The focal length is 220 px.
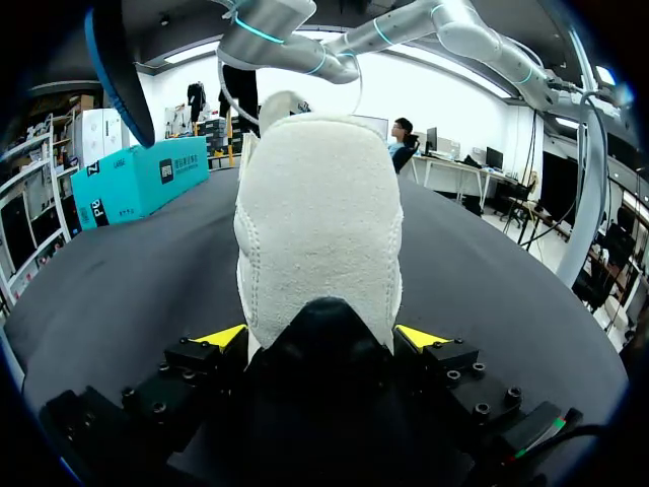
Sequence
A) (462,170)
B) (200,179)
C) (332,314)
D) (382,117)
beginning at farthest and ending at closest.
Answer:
(462,170)
(382,117)
(200,179)
(332,314)

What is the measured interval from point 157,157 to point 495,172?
172.14 inches

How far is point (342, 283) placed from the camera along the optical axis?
7.4cm

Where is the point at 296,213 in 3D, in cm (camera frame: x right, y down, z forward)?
(-0.9, -1.2, 7.2)

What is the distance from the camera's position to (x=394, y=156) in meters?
1.902

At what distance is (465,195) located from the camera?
11.436ft

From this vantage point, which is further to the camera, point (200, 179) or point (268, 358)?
point (200, 179)

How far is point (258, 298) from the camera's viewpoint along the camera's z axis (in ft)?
0.252

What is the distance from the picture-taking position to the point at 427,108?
2.678 metres

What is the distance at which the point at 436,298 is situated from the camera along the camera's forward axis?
0.158 m

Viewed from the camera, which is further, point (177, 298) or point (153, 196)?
point (153, 196)

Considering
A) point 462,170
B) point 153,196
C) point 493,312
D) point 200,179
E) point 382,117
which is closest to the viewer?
point 493,312

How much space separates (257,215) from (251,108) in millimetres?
2327

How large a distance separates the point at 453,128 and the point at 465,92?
0.890 metres

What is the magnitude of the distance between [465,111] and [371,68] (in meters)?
1.952

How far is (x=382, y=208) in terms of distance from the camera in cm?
7.4

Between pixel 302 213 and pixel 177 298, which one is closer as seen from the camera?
pixel 302 213

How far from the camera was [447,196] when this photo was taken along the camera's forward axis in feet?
11.487

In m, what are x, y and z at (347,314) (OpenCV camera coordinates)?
(0.008, 0.023, 0.072)

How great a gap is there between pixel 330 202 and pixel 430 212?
34.0 centimetres

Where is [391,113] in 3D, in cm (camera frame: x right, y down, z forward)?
(107.0, -209.6, 271.1)

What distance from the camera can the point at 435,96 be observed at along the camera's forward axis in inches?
101.35
